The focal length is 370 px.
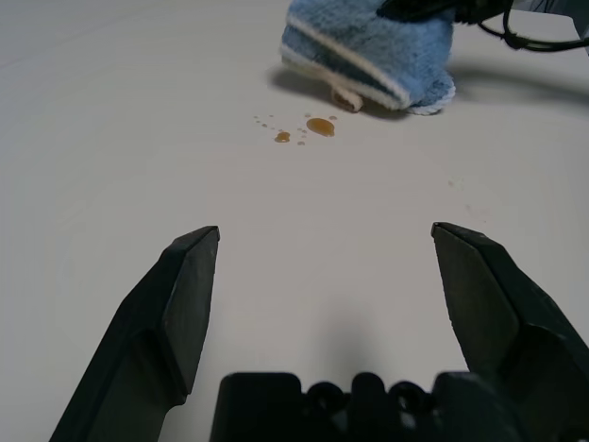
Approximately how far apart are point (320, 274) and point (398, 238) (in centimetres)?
6.1

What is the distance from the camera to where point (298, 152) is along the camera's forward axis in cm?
30.4

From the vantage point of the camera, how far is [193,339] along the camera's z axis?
3.87 inches

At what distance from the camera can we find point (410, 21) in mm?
318

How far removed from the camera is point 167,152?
291 mm

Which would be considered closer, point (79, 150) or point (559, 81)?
point (79, 150)

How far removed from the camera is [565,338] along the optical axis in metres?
0.071

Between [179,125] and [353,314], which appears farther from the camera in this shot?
[179,125]

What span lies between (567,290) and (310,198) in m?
0.167

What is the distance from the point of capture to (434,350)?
183mm

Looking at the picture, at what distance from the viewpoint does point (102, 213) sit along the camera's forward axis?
23.6 centimetres

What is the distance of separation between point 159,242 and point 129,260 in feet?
0.065

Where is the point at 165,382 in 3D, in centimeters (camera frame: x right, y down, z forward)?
(-3.0, 3.8, 8.7)

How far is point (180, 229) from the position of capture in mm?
233

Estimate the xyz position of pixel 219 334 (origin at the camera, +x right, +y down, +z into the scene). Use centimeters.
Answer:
(-3.7, 5.6, 18.3)

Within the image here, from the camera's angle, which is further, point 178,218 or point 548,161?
point 548,161

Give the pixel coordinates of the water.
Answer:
[319,127]

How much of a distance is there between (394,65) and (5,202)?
311 mm
